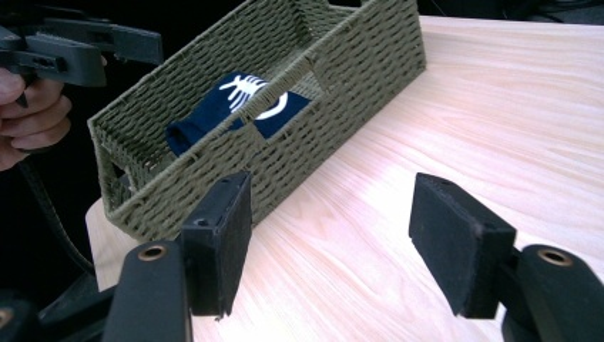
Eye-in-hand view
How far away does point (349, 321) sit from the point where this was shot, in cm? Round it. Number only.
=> 25
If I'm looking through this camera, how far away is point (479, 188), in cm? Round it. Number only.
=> 27
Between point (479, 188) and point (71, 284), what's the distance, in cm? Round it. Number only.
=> 140
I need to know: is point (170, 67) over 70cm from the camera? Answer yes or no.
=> No
